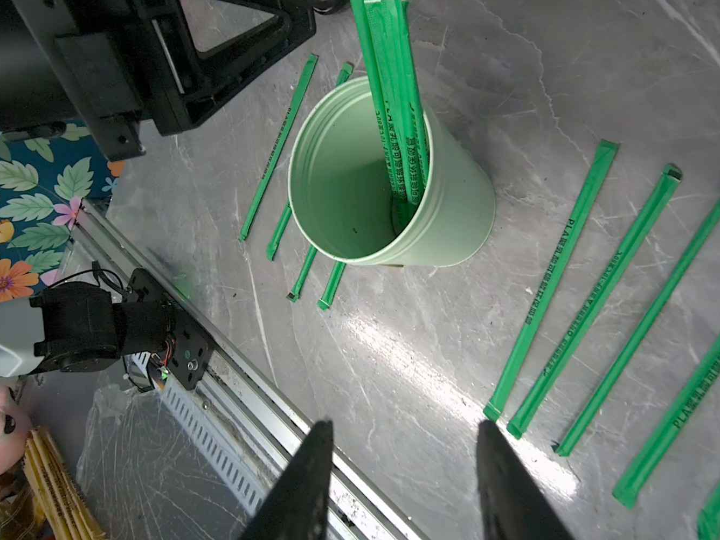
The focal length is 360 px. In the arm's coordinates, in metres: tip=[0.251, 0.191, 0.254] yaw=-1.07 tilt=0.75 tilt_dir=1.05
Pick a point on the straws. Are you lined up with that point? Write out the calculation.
Straws: pixel (550, 279)
Spot straight below the gripper: (518, 342)
Gap right in the image ≈ 0.027 m
Gap up in the image ≈ 0.049 m
Image right, in the arm's axes = (cos(yaw), sin(yaw)) = (cos(-1.07), sin(-1.07)) = (0.480, -0.877)
Image up, in the arm's axes = (-sin(yaw), cos(yaw)) = (0.877, 0.480)
Move = gap right × image right + gap up × image up = 0.027 × (0.480, -0.877) + 0.049 × (0.877, 0.480) = (0.056, 0.000) m
New position = tip + move = (0.251, 0.191) + (0.056, 0.000) = (0.307, 0.191) m
Distance to move = √(0.056² + 0.000²) = 0.056 m
Lined up (within 0.02 m)? 0.056 ≥ 0.02, so no
